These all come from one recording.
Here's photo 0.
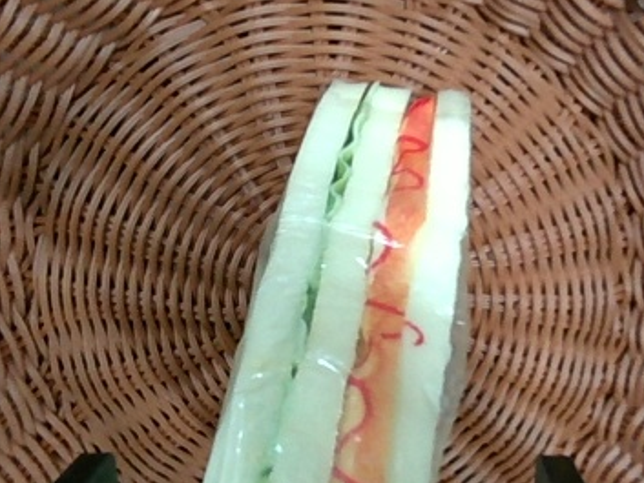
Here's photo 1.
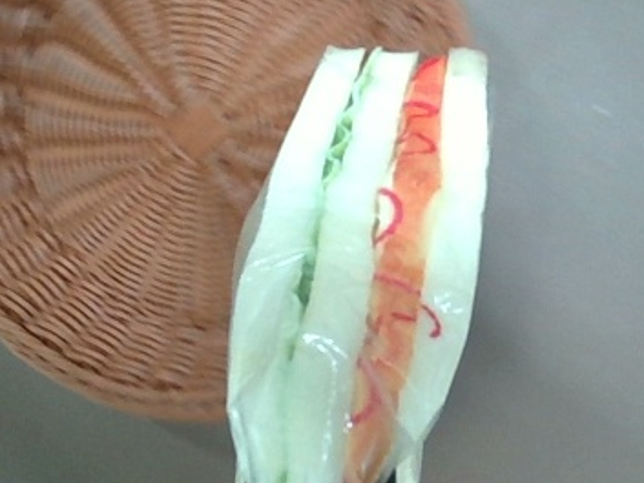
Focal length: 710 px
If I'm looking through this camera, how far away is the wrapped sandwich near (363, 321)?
5.3 inches.
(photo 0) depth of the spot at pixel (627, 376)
9.8 inches.
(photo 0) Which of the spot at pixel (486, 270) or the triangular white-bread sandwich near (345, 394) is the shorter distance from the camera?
The triangular white-bread sandwich near (345, 394).
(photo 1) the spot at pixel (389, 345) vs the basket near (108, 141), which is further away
The basket near (108, 141).
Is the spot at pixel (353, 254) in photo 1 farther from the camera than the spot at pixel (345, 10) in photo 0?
No.
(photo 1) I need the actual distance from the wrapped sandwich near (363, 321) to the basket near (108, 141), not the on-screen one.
12.0 inches.
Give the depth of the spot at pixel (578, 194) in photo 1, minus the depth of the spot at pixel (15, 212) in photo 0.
4.3 inches.
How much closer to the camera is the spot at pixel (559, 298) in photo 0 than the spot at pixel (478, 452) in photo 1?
6.0 inches.
